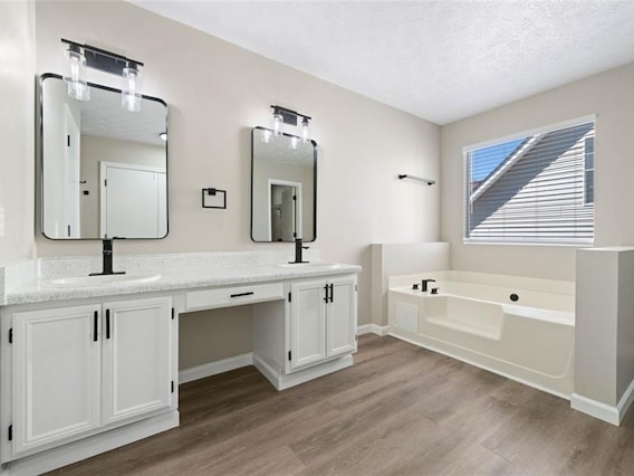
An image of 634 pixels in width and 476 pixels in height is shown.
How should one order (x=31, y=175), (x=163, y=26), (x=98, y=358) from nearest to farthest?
(x=98, y=358)
(x=31, y=175)
(x=163, y=26)

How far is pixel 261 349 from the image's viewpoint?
97.5 inches

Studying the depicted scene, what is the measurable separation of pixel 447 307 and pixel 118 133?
324cm

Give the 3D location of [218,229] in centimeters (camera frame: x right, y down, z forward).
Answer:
(-79, -7, 243)

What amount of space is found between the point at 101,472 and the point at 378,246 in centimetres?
277

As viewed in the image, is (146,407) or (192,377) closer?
(146,407)

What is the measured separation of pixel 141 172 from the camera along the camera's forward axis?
2.11m

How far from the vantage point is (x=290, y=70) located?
9.26 feet

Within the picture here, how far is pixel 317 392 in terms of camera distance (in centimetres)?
213

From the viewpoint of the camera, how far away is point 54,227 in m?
1.87

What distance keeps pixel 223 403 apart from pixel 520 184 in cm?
381

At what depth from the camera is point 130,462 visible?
149cm

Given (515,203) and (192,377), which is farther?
(515,203)

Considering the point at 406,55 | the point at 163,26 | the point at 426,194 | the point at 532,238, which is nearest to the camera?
the point at 163,26

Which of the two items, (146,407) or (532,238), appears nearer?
(146,407)

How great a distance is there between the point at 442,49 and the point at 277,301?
2490 mm

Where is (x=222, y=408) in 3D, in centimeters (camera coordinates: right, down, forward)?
(-61, 110, 194)

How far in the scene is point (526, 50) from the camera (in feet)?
8.21

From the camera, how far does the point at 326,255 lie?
10.1 feet

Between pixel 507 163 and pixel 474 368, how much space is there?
2.51m

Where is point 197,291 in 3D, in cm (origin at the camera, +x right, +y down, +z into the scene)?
(-71, 31, 179)

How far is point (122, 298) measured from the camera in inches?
61.2

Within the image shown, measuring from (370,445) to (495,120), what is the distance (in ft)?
12.5
